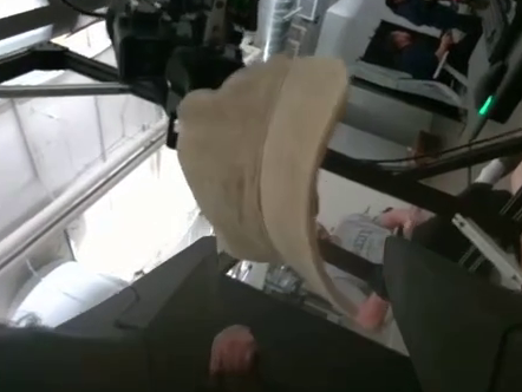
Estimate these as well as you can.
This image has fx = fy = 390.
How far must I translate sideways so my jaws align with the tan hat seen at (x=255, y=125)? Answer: 1.8 centimetres to the left
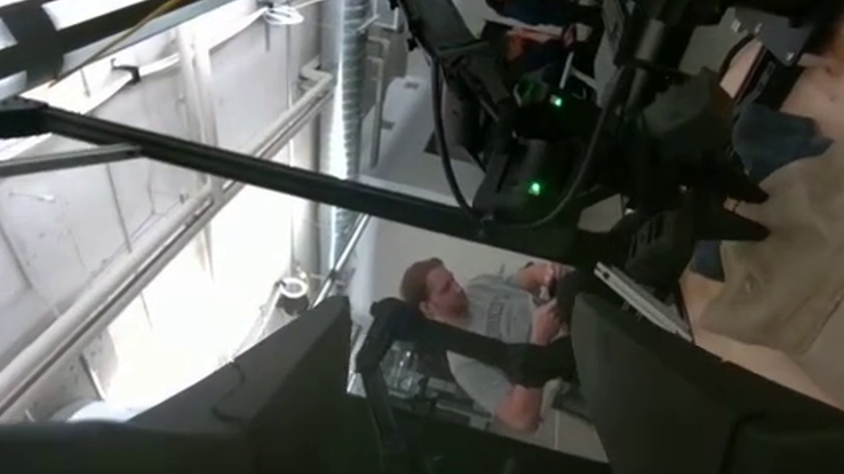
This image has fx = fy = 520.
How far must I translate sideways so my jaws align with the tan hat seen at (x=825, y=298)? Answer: 26.4 centimetres to the right
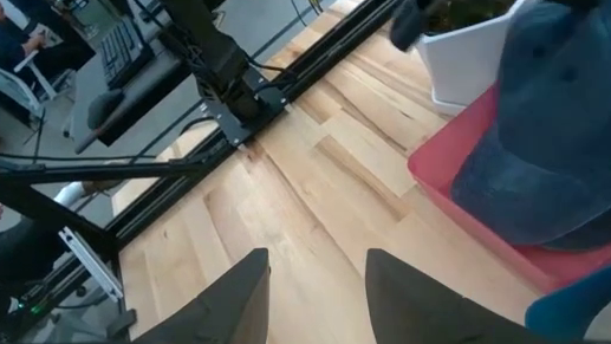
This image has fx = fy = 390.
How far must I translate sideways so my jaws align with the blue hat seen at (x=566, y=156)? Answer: 21.4 centimetres to the right
